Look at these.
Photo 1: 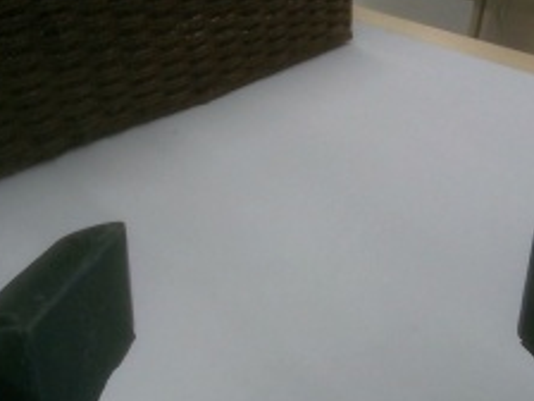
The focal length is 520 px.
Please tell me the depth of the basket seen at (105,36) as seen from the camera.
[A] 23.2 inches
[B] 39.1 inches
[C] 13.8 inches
[C] 13.8 inches
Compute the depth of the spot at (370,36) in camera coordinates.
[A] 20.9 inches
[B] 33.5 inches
[A] 20.9 inches
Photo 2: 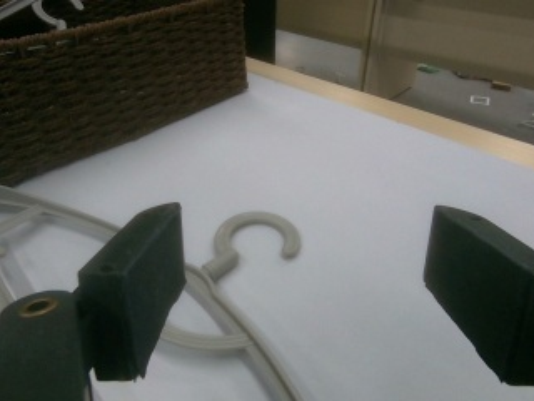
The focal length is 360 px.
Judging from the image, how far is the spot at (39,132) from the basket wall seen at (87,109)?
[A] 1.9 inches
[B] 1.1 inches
[A] 1.9 inches
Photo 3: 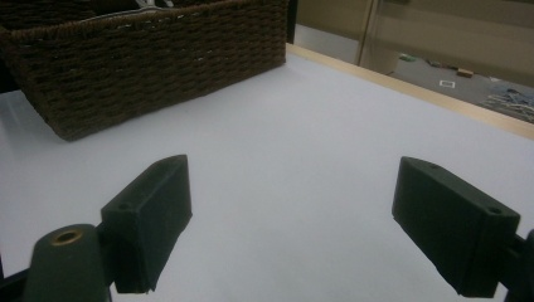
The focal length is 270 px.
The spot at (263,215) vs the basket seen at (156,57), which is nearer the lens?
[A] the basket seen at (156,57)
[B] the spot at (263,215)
[B] the spot at (263,215)
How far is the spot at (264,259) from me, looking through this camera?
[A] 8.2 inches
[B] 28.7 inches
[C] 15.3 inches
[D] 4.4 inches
[A] 8.2 inches
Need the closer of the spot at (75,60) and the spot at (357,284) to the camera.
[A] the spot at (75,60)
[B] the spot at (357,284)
[B] the spot at (357,284)
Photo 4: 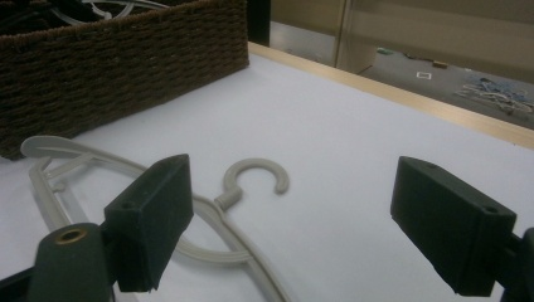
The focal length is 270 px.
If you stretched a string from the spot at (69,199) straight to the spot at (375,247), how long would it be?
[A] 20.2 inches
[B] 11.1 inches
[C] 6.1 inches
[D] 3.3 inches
[B] 11.1 inches
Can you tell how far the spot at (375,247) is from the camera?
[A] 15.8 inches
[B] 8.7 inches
[B] 8.7 inches
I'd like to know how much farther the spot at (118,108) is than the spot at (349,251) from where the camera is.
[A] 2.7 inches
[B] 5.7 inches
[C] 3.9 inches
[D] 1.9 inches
[B] 5.7 inches
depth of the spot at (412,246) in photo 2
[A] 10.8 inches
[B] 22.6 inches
[A] 10.8 inches
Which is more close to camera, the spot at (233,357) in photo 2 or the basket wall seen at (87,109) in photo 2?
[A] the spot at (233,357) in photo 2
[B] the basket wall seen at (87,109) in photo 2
[A] the spot at (233,357) in photo 2
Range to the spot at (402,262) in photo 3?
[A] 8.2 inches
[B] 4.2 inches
[A] 8.2 inches
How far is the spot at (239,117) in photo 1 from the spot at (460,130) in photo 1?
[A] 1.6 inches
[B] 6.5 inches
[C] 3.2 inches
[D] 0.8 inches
[B] 6.5 inches
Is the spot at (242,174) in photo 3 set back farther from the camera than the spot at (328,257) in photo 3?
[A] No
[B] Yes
[B] Yes
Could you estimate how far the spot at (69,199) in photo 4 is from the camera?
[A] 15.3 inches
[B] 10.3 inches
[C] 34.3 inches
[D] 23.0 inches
[B] 10.3 inches
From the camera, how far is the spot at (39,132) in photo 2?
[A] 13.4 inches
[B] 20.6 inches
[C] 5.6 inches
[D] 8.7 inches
[A] 13.4 inches
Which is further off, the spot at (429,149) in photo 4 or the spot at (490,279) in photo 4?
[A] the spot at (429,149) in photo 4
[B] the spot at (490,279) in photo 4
[A] the spot at (429,149) in photo 4
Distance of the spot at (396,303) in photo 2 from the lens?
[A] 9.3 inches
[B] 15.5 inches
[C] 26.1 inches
[A] 9.3 inches
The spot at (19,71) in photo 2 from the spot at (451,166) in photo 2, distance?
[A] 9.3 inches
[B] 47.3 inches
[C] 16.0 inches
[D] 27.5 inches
[C] 16.0 inches
